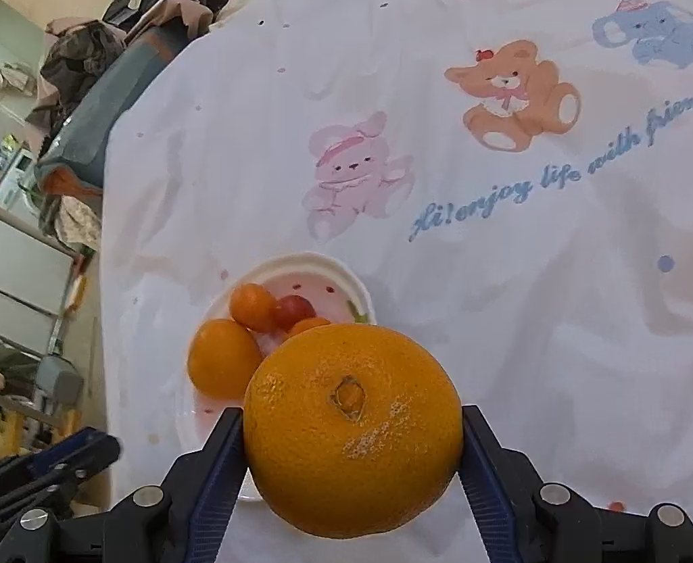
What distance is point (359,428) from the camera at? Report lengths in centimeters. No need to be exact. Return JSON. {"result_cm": 9}
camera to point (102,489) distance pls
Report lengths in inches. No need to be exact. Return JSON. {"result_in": 48}
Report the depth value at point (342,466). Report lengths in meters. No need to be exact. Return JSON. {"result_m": 0.09}
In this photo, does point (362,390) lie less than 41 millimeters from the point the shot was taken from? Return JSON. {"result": false}
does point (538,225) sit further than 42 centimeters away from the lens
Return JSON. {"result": false}
